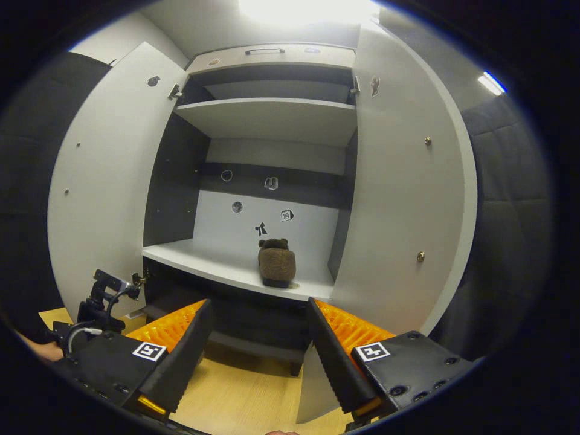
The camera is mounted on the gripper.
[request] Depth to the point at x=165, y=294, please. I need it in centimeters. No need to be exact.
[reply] That's 47 centimeters.
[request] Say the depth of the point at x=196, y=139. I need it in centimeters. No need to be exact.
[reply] The point at x=196, y=139 sits about 55 centimeters away.
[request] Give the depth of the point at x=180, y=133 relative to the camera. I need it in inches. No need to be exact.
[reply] Roughly 18 inches from the viewpoint.
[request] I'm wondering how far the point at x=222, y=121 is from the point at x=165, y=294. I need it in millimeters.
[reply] Roughly 642 millimeters in a straight line.
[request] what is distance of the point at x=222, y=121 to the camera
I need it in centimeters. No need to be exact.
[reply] Estimated at 49 centimeters.
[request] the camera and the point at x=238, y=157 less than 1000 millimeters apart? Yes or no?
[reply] yes
